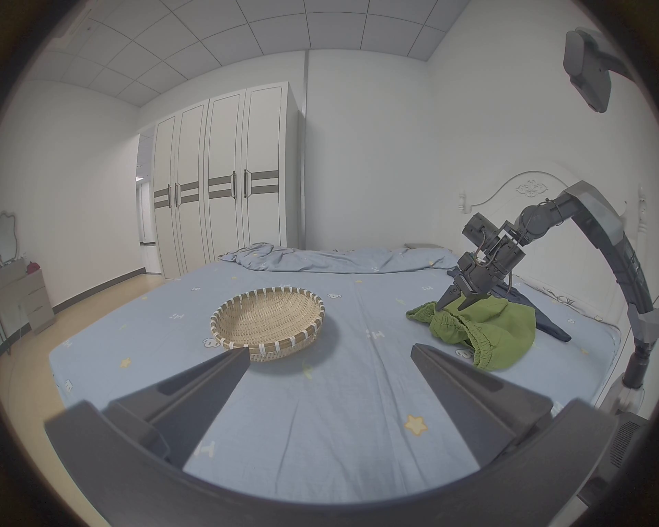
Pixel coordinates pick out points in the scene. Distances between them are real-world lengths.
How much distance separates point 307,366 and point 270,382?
3.10 inches

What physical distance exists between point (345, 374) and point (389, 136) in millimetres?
2178

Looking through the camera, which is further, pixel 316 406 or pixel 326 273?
pixel 326 273

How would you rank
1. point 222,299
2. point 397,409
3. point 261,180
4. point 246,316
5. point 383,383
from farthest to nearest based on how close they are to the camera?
point 261,180 → point 222,299 → point 246,316 → point 383,383 → point 397,409

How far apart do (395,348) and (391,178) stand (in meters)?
1.849

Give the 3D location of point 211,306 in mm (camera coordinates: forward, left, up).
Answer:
(540, 413, -154)

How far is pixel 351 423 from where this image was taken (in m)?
0.208

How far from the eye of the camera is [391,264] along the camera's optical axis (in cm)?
95.6

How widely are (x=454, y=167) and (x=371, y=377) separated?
76.80 inches

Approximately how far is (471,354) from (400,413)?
0.794 feet

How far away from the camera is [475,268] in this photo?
29.1cm

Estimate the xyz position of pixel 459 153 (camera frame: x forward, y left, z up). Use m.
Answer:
(1.273, -1.218, 1.024)

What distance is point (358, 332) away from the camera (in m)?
0.438

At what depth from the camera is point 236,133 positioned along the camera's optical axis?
1209mm

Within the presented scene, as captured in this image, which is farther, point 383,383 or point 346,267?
point 346,267

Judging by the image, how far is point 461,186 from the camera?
130.8cm

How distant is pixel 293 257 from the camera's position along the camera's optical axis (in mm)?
1044

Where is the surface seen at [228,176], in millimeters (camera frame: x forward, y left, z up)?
(1310, 875, 747)

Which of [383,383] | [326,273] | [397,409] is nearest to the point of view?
[397,409]

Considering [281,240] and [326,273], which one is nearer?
[326,273]

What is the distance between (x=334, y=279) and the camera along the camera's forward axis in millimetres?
827

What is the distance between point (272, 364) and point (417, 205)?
2.038 meters

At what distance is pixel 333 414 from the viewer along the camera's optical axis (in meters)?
0.224
